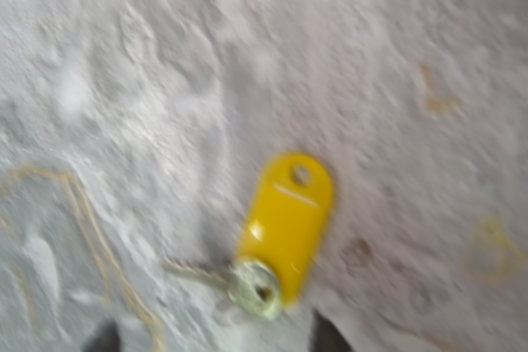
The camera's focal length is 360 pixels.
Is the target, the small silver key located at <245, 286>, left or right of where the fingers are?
right
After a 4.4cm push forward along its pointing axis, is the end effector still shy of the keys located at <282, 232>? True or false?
false
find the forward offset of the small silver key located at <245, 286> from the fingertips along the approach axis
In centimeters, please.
1.9cm
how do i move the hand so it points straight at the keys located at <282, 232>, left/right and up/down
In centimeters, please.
2.2cm to the right and 1.4cm up
